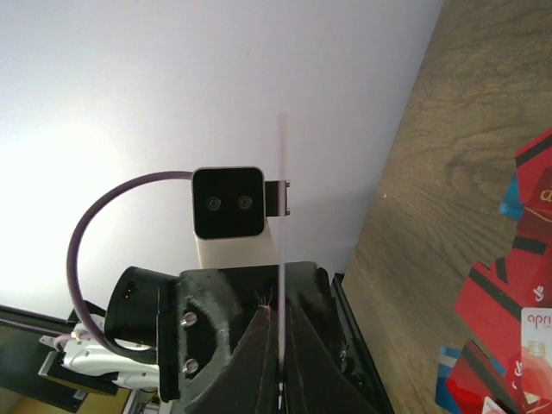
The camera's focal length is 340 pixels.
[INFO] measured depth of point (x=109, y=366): 16 in
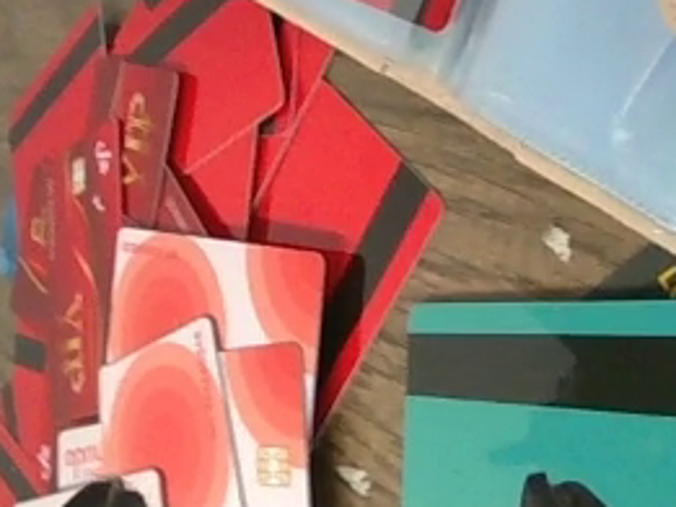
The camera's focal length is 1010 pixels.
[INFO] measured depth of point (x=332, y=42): 9 in
